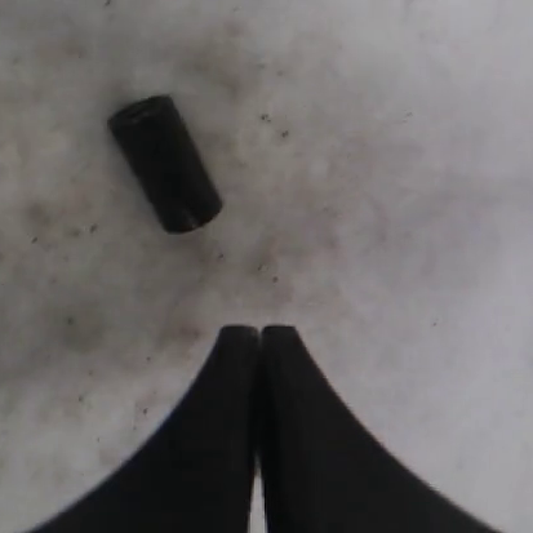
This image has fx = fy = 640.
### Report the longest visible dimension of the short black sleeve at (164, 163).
~1.4 in

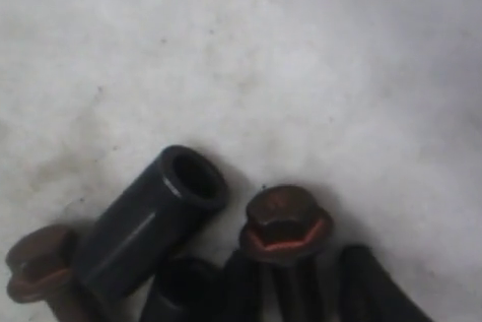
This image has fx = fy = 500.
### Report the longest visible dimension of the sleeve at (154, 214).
~1.5 in

